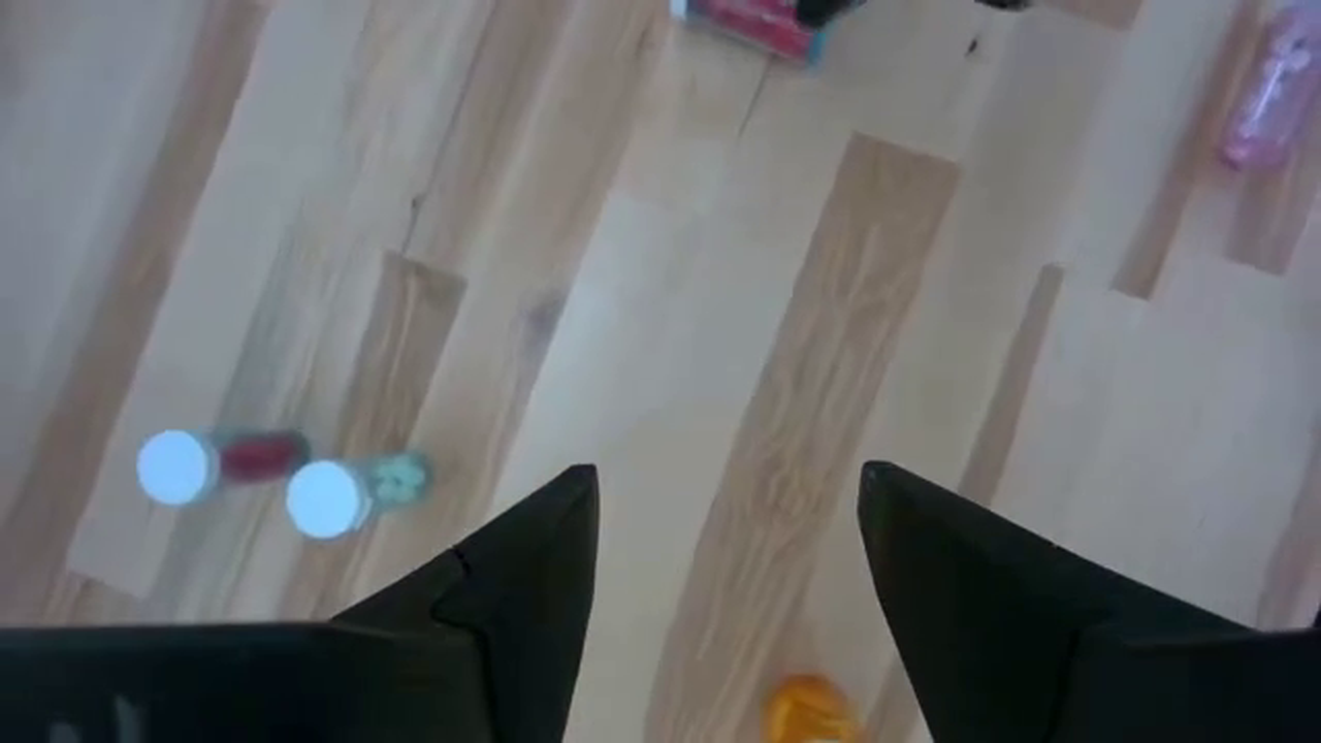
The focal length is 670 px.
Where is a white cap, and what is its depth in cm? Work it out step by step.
Position in the image: (327, 502)
Opposite edges: (289, 515), (363, 483)
Apparent span = √((363 - 289)² + (515 - 483)²) = 81 px
Physical span ≈ 2.9 cm
Depth = focal length × physical span / apparent span = 670 × 2.9 / 81 = 24.0 cm
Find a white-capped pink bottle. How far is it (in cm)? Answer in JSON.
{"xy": [1272, 110], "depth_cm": 25.7}
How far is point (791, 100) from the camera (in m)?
0.278
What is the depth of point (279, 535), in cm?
29.2
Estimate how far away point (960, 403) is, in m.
0.269
